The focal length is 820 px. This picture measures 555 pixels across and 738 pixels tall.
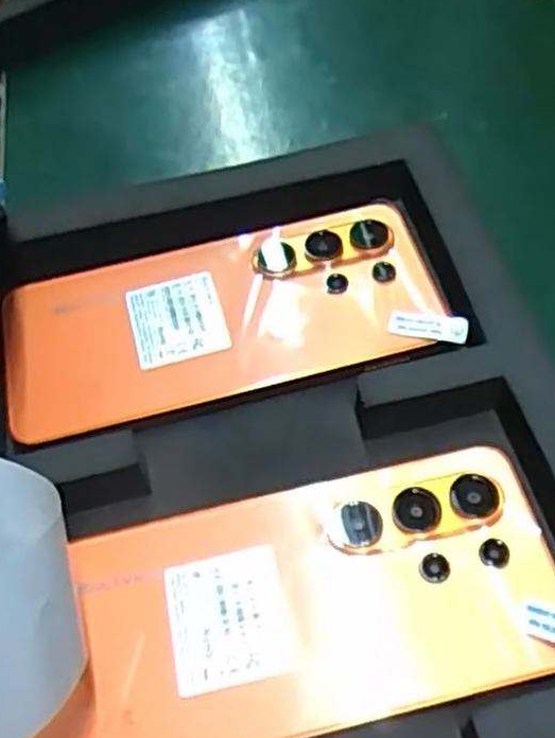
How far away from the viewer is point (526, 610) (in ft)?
0.817

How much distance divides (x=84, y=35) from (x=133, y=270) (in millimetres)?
294

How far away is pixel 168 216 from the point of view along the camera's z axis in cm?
34.3

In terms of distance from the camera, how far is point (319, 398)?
1.009ft

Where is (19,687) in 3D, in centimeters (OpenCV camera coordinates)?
(-6.4, 8.0, 20.7)

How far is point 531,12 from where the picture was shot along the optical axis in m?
0.557

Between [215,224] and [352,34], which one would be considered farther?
[352,34]

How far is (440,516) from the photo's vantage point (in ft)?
0.877

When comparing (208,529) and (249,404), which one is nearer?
(208,529)

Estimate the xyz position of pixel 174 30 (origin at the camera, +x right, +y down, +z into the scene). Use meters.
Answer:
(-0.071, -0.234, 0.563)

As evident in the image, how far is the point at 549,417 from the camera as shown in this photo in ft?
0.895

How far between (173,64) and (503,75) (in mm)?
217

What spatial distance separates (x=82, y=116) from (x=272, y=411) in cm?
31.5

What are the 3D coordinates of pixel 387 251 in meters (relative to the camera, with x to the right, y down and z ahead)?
(0.045, -0.048, 0.332)

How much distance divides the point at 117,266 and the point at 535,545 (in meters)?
0.197

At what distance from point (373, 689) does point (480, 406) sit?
106 millimetres

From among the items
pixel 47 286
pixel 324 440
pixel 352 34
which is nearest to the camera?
pixel 324 440

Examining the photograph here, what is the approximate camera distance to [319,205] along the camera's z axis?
0.347m

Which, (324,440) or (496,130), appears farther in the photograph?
(496,130)

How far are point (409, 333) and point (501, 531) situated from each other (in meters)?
0.086

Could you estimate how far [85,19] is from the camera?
1.839 ft

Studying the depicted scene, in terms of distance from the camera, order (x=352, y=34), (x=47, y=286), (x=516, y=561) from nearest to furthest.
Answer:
(x=516, y=561), (x=47, y=286), (x=352, y=34)

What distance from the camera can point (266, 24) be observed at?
559mm
